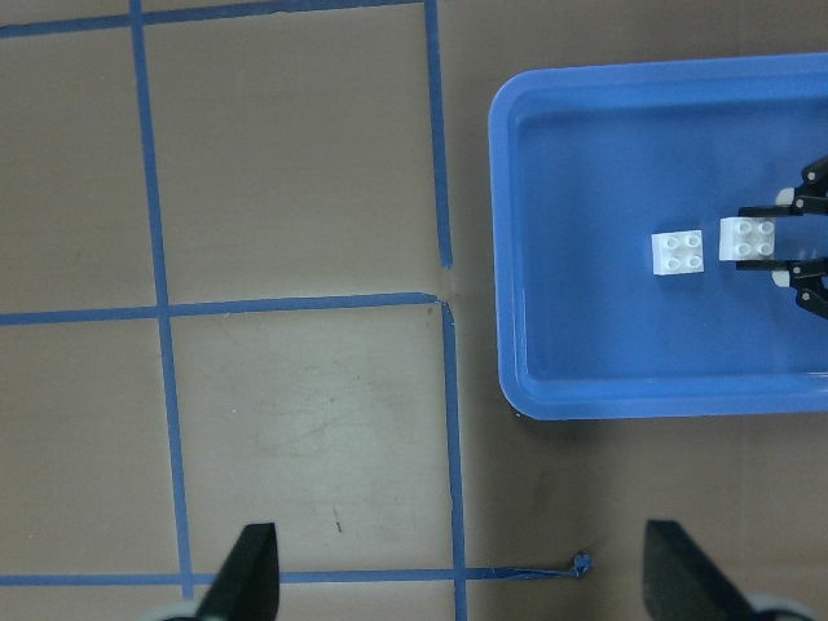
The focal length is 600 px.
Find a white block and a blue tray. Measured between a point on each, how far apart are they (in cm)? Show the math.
White block: at (677, 251), depth ~ 46.3 cm
Blue tray: at (611, 155), depth ~ 48.0 cm
Offset across the image ~ 9.1 cm
Depth offset = 48.0 - 46.3 = 1.7 cm
Distance = sqrt(offset across the image**2 + depth offset**2) = sqrt(9.1**2 + 1.7**2) = 9.3 cm
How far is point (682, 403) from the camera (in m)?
0.467
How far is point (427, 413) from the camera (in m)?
0.508
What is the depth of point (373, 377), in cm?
50.8
